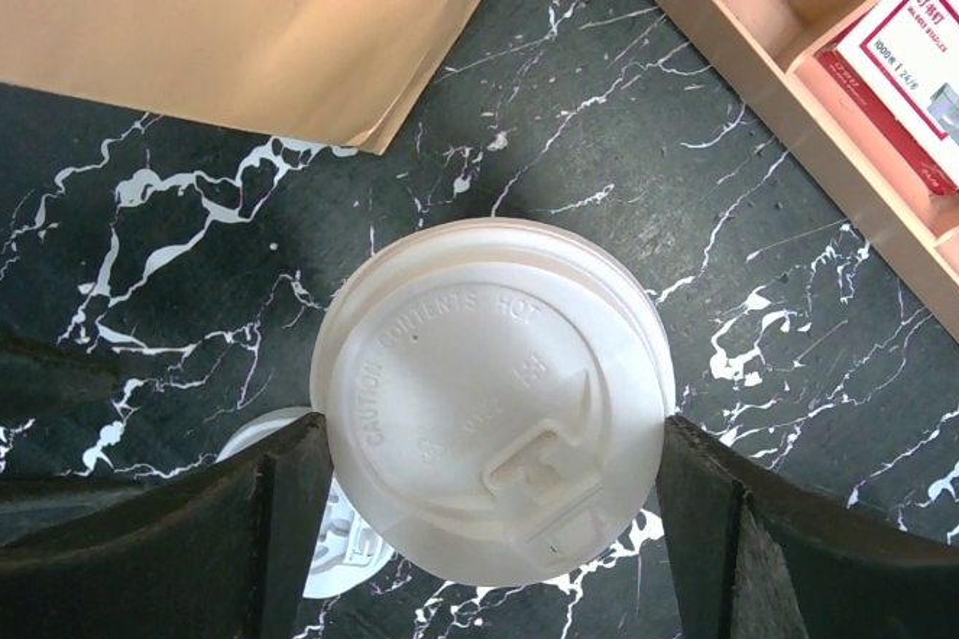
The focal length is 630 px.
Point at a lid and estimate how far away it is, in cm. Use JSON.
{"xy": [495, 393], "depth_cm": 14.3}
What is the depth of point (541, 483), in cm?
14.8
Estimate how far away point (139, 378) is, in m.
0.274
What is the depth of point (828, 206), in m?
0.252
